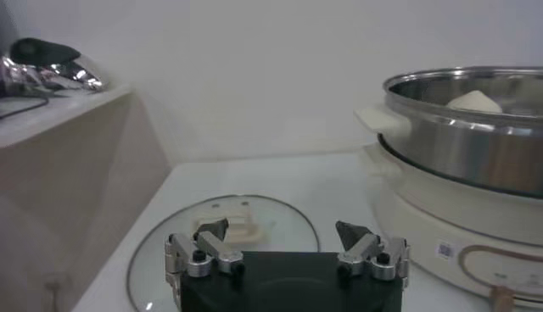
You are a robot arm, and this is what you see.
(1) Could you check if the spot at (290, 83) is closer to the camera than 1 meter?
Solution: yes
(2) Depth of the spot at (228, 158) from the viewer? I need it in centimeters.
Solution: 72.7 centimeters
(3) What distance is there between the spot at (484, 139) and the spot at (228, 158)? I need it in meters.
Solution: 0.567 meters
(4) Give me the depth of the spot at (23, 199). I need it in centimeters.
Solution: 80.0 centimeters
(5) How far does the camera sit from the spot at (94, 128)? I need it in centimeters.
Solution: 70.7 centimeters
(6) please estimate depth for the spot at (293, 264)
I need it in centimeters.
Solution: 15.5 centimeters
